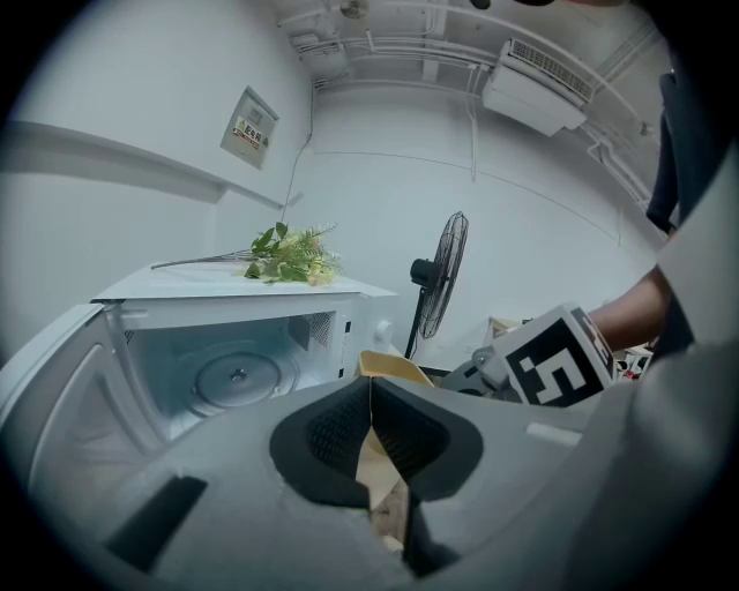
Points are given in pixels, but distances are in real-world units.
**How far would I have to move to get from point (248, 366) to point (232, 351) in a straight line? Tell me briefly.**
Estimated: 7.4cm.

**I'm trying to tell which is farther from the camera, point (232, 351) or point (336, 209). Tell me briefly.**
Point (336, 209).

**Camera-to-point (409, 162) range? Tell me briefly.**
Around 147.7cm.

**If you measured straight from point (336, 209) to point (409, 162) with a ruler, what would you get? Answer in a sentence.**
I get 87.4cm.

